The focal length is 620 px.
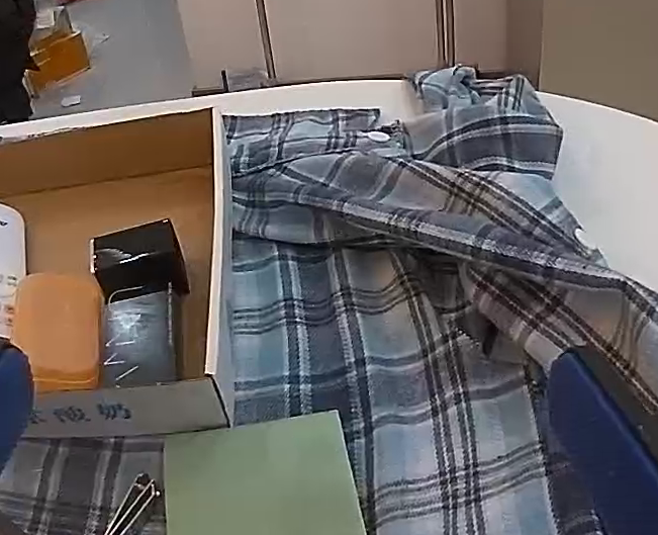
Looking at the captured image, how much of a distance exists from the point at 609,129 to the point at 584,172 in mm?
53

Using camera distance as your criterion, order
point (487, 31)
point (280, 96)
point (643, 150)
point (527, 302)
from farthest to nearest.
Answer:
point (487, 31), point (280, 96), point (643, 150), point (527, 302)

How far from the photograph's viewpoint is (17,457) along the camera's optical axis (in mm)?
234

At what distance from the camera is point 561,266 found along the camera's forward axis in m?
0.217

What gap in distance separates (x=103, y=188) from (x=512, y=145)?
23.9cm

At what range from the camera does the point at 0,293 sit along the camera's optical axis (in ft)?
0.912

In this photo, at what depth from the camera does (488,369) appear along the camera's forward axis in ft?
0.823

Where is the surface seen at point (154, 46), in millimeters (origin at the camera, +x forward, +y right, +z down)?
(2274, -691, -865)

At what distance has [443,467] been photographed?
22.0cm

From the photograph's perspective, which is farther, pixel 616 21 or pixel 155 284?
pixel 616 21

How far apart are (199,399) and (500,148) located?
0.198 meters

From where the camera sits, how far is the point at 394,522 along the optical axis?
205 millimetres

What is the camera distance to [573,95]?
1.255 m

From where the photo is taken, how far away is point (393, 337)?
269 millimetres

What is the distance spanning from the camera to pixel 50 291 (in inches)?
10.42

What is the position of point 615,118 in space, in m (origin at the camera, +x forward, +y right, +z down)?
(0.375, 0.192, -0.092)

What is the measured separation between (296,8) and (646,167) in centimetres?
147.0

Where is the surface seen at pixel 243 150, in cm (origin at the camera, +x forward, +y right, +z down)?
(37.2, -5.2, -7.1)

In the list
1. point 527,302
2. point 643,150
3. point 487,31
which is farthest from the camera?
point 487,31

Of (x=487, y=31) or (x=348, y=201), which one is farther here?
(x=487, y=31)

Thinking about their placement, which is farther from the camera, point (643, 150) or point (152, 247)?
point (643, 150)

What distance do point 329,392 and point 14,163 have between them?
0.242 metres

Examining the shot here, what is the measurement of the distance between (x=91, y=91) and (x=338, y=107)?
6.316ft
